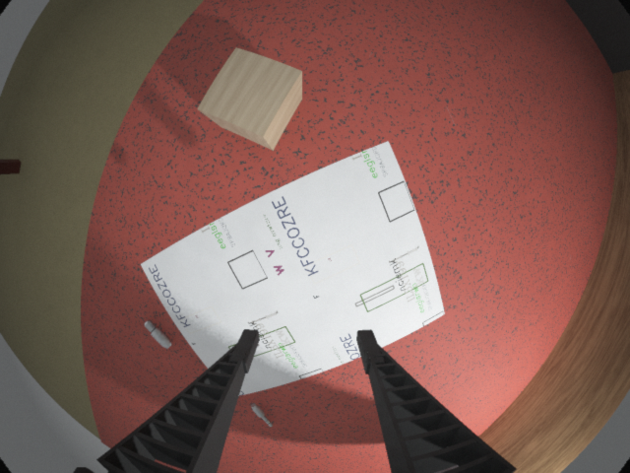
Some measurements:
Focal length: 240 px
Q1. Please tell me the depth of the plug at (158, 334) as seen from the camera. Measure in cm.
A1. The plug at (158, 334) sits about 22.6 centimetres away.

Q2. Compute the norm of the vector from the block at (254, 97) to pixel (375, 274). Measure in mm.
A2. About 195 millimetres.

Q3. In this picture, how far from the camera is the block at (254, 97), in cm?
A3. 14.6 centimetres or so.

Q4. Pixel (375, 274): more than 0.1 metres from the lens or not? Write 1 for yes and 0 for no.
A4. 1

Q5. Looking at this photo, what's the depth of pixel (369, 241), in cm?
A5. Approximately 23.0 centimetres.

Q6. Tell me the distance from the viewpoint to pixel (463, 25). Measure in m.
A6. Around 0.183 metres.

